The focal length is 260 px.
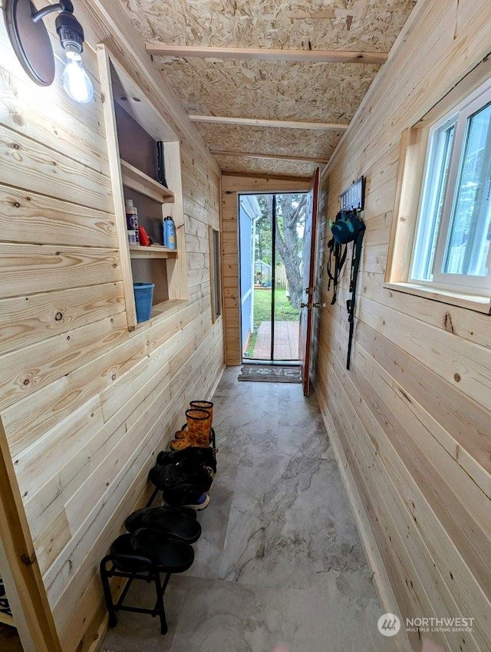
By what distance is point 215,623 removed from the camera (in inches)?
43.4

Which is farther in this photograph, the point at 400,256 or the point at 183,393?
the point at 183,393

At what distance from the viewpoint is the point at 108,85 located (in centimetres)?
105

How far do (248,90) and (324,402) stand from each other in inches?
99.5

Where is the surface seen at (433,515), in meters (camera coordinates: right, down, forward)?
(0.62, 0.63, 0.86)

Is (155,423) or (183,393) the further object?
(183,393)

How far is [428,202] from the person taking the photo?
3.55 feet

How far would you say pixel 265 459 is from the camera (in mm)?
2020

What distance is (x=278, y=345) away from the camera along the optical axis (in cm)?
490

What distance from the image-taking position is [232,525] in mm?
1516

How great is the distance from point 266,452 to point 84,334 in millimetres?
1693

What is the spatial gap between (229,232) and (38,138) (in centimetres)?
282

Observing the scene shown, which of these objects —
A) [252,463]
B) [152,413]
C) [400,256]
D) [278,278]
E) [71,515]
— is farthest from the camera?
[278,278]

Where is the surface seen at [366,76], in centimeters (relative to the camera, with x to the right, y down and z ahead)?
(65, -135, 140)

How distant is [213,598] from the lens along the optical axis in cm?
118

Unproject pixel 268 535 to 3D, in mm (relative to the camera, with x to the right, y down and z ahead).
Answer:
(127, 1178, 1461)

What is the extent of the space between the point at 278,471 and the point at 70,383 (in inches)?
62.3

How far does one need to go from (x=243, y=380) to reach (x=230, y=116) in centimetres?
269

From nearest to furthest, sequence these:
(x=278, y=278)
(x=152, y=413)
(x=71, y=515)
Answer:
(x=71, y=515) → (x=152, y=413) → (x=278, y=278)

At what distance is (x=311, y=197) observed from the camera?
283 cm

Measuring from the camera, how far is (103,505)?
3.55ft

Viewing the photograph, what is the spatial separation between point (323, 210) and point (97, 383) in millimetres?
2875
